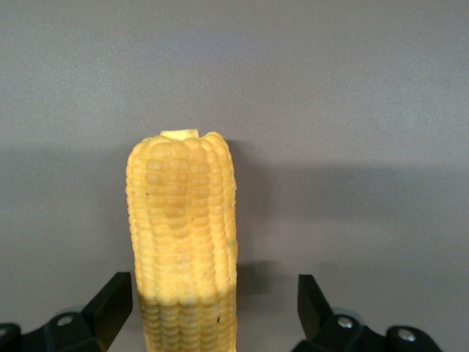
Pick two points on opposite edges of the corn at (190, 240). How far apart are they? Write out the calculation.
True size ≈ 4.6 cm
Edge pixels: (132, 242), (236, 240)
Size in the image = √((236 − 132)² + (242 − 240)²) = 104 px
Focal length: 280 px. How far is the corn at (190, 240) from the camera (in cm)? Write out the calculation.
Depth = focal length × true size / size in the image = 280 × 4.6 / 104 = 12.4 cm
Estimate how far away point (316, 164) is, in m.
0.159
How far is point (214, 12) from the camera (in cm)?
14.7
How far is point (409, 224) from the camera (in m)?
0.164
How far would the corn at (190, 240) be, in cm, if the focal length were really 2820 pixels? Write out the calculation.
Depth = focal length × true size / size in the image = 2820 × 4.6 / 104 = 124.7 cm
